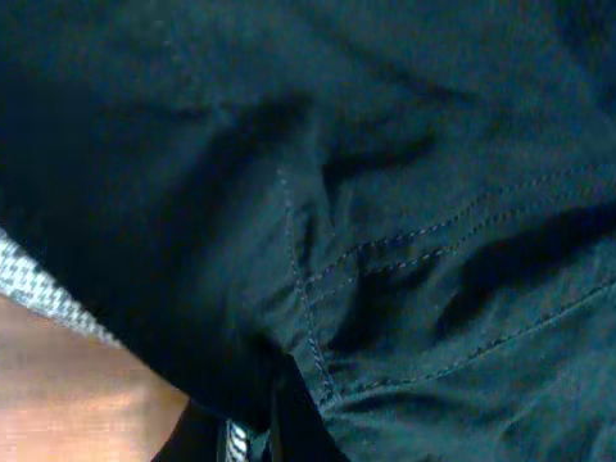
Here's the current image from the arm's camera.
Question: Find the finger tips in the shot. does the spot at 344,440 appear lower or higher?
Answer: lower

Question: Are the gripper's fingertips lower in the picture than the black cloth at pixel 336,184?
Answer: yes

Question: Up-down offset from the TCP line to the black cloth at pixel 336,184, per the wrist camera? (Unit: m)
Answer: 0.036 up

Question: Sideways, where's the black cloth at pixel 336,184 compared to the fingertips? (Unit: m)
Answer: 0.022 to the right

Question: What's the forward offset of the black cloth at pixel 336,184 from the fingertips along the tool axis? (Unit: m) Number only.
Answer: 0.031

